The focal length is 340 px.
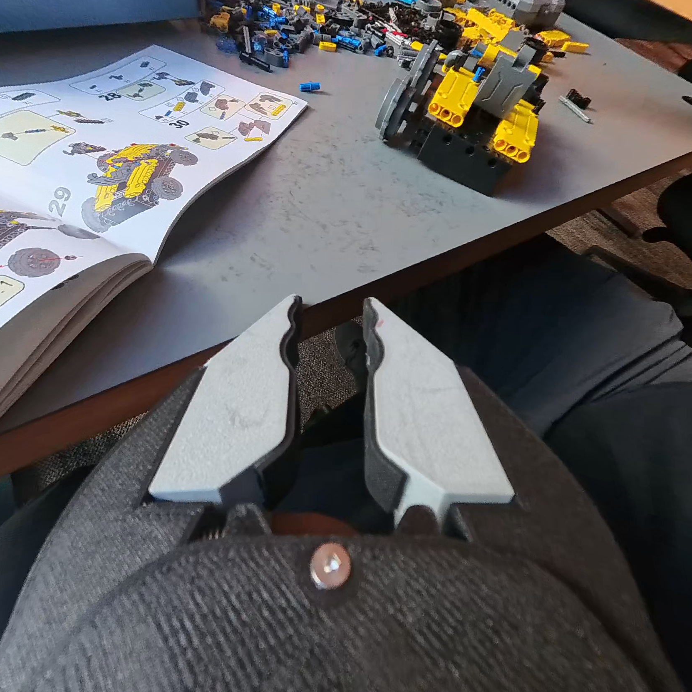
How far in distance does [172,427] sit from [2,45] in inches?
12.01

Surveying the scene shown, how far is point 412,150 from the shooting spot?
230 mm

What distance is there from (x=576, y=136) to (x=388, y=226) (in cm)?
25.5

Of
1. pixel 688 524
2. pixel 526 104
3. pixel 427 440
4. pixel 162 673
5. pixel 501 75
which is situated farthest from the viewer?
pixel 526 104

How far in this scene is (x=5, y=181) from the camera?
0.463 feet

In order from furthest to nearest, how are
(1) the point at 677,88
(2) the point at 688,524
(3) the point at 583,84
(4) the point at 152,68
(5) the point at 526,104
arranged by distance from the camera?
(1) the point at 677,88 > (3) the point at 583,84 > (5) the point at 526,104 > (4) the point at 152,68 > (2) the point at 688,524

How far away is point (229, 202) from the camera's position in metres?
0.177

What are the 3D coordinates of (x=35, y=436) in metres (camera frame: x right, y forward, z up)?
(-0.108, 0.114, -0.031)

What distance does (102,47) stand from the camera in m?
0.223

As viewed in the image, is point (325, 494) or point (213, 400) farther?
point (325, 494)

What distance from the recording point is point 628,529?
174 millimetres

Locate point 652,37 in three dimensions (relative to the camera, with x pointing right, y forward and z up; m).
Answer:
(0.470, 0.512, 0.475)

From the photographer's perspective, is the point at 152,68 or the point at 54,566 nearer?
the point at 54,566

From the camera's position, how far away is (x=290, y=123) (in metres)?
0.225

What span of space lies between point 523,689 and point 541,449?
0.042 metres

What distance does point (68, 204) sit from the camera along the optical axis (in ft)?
0.471

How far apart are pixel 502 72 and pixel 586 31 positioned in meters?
0.537

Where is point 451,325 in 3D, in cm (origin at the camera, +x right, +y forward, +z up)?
(11.4, 36.7, 2.3)

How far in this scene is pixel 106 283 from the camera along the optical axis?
12.5 cm

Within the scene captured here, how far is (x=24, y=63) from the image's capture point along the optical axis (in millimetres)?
196

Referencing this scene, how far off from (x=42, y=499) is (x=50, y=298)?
190 mm

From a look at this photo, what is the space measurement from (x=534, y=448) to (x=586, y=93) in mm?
485
